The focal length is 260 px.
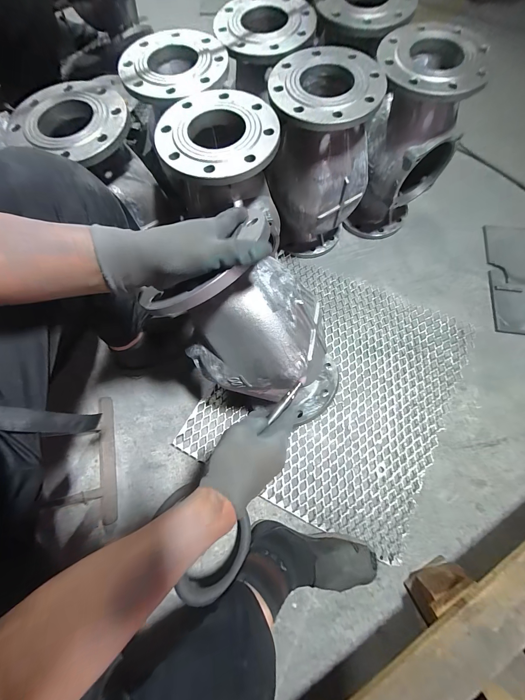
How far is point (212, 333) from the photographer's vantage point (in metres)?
0.399

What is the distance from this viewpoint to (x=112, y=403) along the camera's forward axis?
27.17 inches

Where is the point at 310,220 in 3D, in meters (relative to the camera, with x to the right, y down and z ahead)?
(0.116, -0.311, 0.629)

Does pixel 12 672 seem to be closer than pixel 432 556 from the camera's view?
Yes

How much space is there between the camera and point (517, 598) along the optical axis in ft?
1.392

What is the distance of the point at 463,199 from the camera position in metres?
0.783

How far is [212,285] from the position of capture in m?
0.302

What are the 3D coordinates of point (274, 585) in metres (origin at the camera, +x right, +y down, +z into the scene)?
(0.023, 0.426, 0.465)

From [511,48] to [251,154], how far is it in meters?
1.798

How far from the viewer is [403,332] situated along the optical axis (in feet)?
2.296

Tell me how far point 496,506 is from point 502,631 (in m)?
0.238

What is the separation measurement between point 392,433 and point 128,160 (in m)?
0.865

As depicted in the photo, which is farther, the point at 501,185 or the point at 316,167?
the point at 501,185

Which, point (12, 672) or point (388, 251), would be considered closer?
point (12, 672)

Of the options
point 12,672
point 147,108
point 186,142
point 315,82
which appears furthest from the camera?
point 147,108

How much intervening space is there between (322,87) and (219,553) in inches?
39.18

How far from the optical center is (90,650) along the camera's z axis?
213 mm

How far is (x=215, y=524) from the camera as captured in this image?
0.275 metres

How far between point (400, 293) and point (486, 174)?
1.460 ft

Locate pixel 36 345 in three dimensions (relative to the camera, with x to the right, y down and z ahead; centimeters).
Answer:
(-29.2, -0.5, 34.3)

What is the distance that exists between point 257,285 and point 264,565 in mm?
507

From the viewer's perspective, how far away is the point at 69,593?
236 millimetres

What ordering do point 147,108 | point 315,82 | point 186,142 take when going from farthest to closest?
1. point 147,108
2. point 315,82
3. point 186,142
